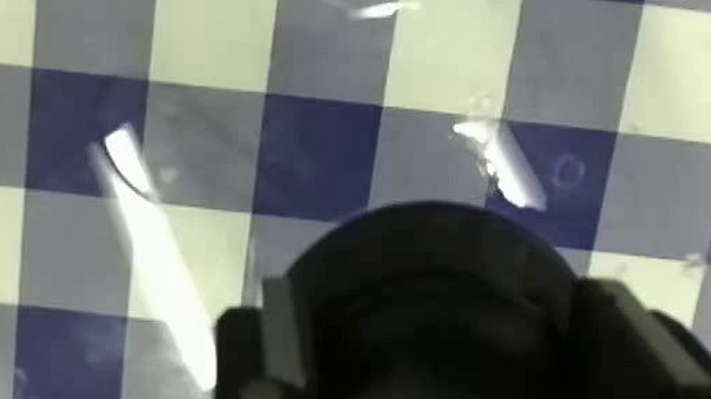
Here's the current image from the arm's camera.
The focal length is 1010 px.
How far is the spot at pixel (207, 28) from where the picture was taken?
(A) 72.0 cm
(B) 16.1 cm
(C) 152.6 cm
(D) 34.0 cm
(D) 34.0 cm
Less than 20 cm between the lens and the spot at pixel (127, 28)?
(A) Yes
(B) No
(B) No
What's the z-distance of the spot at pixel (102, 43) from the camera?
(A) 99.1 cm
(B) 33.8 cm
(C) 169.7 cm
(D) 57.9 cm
(B) 33.8 cm
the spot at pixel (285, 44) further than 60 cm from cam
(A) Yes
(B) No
(B) No
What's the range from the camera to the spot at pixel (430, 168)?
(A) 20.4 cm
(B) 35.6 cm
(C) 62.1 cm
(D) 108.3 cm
(B) 35.6 cm
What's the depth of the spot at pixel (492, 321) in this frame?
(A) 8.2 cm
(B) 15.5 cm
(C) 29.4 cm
(B) 15.5 cm
